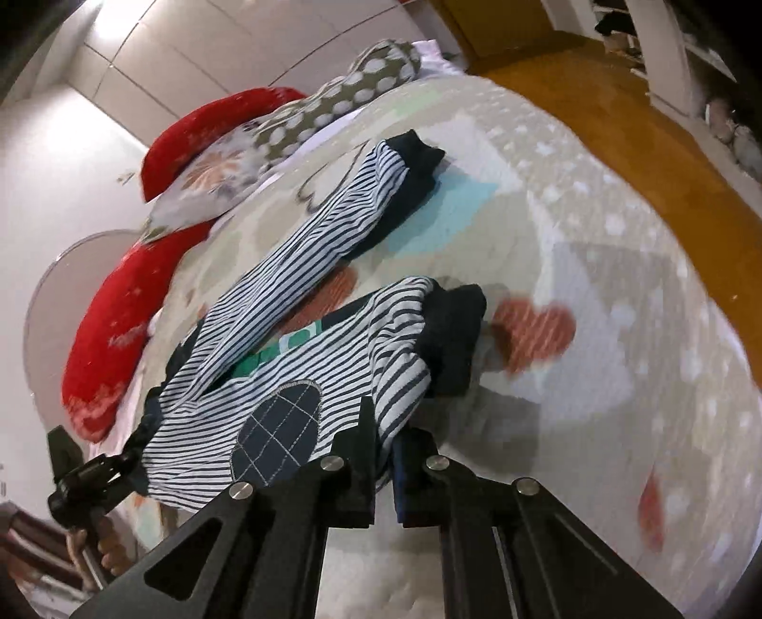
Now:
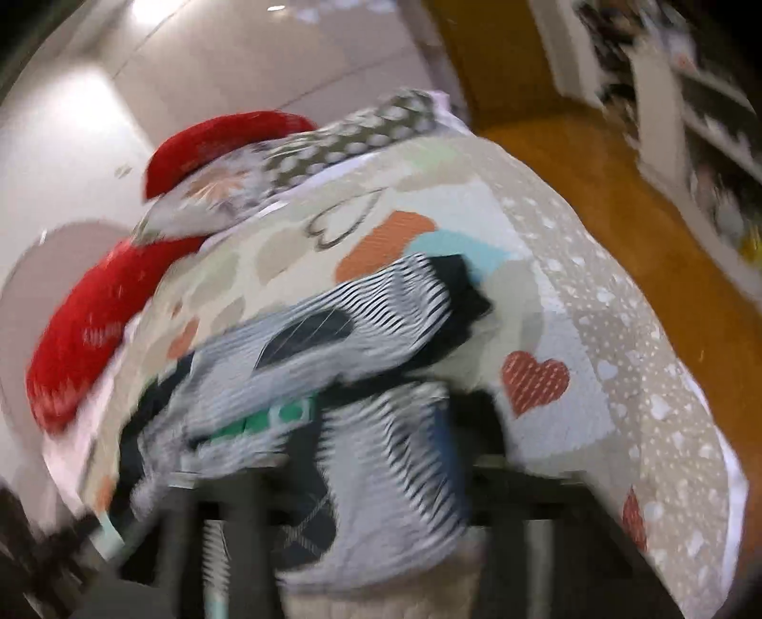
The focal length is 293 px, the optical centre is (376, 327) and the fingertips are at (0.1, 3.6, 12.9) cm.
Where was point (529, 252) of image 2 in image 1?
[521, 183]
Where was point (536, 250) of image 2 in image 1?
[530, 180]
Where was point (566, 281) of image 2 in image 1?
[567, 211]
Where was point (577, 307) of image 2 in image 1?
[582, 240]
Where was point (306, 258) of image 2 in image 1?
[295, 225]
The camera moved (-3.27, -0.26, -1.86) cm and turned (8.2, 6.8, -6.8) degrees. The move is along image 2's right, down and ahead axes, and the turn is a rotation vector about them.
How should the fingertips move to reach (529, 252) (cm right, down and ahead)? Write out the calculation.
Match in image 1: (521, 183)
Lens distortion: too large to triangulate
Estimated depth: about 19.5 cm
Right of the camera: about 11.6 cm
Down from the camera: about -5.7 cm
Offset = (right, down, depth) - fingertips = (11.6, -5.7, 19.5) - (0.1, 3.6, 12.9) = (11.5, -9.3, 6.6) cm
Between the fingers? no
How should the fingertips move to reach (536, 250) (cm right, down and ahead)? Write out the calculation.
Match in image 1: (530, 180)
Lens distortion: too large to triangulate
Estimated depth: about 19.3 cm
Right of the camera: about 12.2 cm
Down from the camera: about -5.9 cm
Offset = (right, down, depth) - fingertips = (12.2, -5.9, 19.3) - (0.1, 3.6, 12.9) = (12.1, -9.5, 6.4) cm
Between the fingers? no
